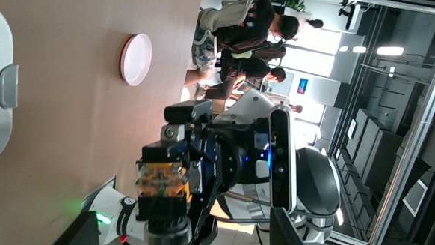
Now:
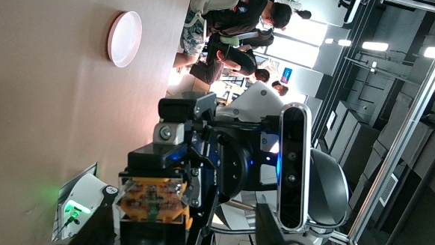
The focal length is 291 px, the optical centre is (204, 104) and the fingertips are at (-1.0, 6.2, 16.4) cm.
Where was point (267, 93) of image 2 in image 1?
[258, 99]
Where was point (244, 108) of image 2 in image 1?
[240, 113]
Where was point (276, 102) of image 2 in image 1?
[266, 106]
